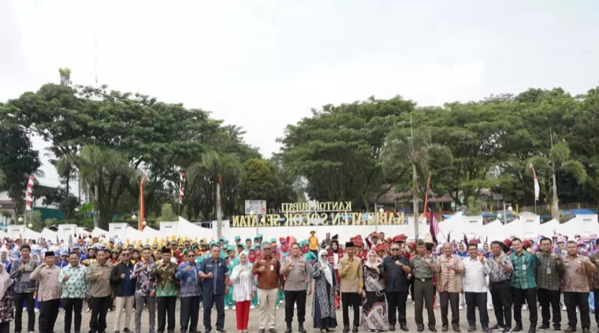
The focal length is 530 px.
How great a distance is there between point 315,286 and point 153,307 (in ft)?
9.26

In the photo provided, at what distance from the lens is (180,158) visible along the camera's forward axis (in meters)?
41.9

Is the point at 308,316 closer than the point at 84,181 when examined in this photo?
Yes

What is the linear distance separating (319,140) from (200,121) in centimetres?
1059

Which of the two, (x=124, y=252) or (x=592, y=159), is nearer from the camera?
(x=124, y=252)

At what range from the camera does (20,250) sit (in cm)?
947

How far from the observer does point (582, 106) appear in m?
36.8

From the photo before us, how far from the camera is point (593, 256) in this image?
354 inches

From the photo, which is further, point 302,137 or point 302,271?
point 302,137

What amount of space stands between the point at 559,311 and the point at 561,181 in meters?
37.6

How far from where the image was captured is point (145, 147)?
1478 inches

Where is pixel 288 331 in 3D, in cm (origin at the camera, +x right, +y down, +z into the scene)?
(-18, 285, 909)

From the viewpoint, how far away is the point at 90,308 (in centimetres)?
920

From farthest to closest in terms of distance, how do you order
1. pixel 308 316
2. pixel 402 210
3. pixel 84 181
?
pixel 402 210, pixel 84 181, pixel 308 316

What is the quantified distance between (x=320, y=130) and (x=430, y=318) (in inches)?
1182

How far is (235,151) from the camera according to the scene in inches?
1873

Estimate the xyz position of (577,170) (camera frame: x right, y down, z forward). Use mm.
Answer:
(16932, 264, 32031)

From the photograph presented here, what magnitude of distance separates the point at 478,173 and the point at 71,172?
29547 mm

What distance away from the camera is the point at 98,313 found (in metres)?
9.15

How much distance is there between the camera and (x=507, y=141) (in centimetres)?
3675

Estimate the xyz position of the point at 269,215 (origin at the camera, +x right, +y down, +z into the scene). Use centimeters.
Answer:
(-189, 306, 3269)

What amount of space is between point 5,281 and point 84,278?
1.44 metres

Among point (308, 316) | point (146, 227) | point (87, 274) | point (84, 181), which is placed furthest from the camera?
point (84, 181)
